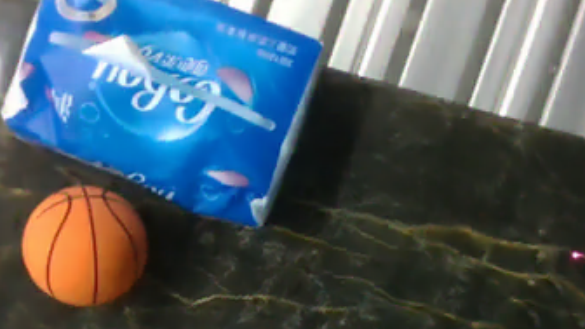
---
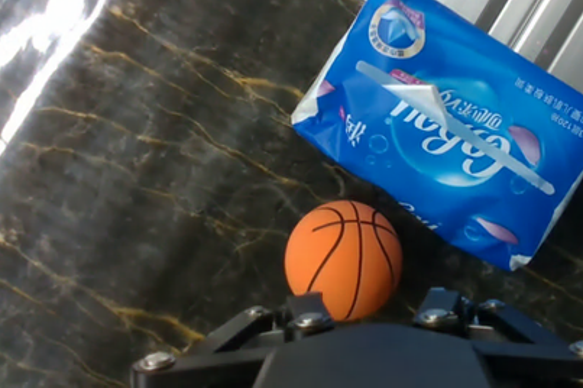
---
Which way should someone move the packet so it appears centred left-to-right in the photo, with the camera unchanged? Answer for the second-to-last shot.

right

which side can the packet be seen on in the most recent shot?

right

